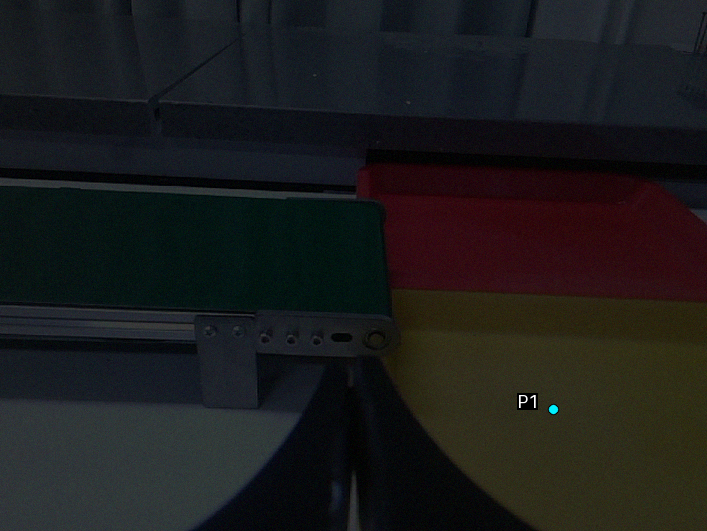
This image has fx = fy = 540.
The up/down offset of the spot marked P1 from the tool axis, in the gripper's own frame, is 14 cm down.
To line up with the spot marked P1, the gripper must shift right.
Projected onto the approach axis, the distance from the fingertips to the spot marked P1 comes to 19 cm.
